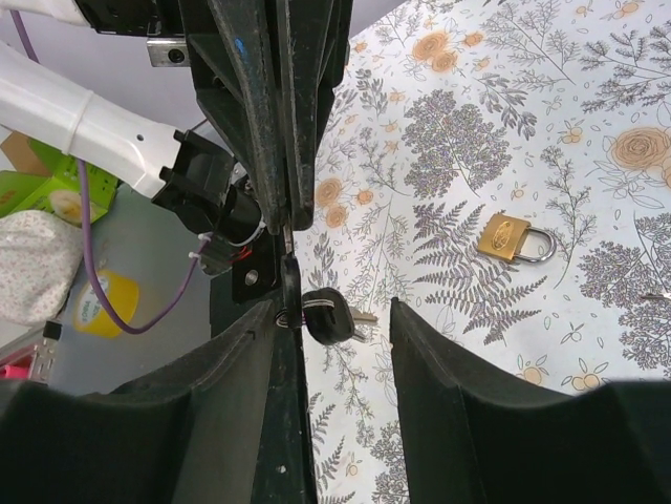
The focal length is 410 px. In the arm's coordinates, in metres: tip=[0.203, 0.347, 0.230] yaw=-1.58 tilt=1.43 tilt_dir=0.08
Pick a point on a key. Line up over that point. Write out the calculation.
Key: pixel (329, 320)
Going straight down, the gripper lands at: (332, 309)
Offset right in the image: about 0.004 m
Offset up in the image: about -0.008 m
Image right, in the arm's axes = (cos(yaw), sin(yaw)) = (cos(-1.58), sin(-1.58)) = (-0.009, -1.000)
Image up, in the arm's axes = (-sin(yaw), cos(yaw)) = (1.000, -0.009)
Move = offset right * image right + offset up * image up = 0.004 * (-0.009, -1.000) + (-0.008) * (1.000, -0.009) = (-0.008, -0.004) m
Goal = tip + move = (0.203, 0.347) + (-0.008, -0.004) = (0.195, 0.343) m
Distance to move = sqrt((-0.008)^2 + (-0.004)^2) = 0.009 m
Already lined up (within 0.02 m)? 0.009 < 0.02, so yes
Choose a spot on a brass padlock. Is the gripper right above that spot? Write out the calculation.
Brass padlock: pixel (504, 235)
Going straight down, the gripper lands at: (332, 309)
Offset right in the image: about 0.044 m
Offset up in the image: about 0.129 m
Image right, in the arm's axes = (cos(yaw), sin(yaw)) = (cos(-1.58), sin(-1.58)) = (-0.009, -1.000)
Image up, in the arm's axes = (-sin(yaw), cos(yaw)) = (1.000, -0.009)
Move = offset right * image right + offset up * image up = 0.044 * (-0.009, -1.000) + 0.129 * (1.000, -0.009) = (0.129, -0.045) m
Goal = tip + move = (0.203, 0.347) + (0.129, -0.045) = (0.332, 0.302) m
Distance to move = sqrt(0.129^2 + (-0.045)^2) = 0.137 m
Lined up (within 0.02 m)? 0.137 >= 0.02, so no
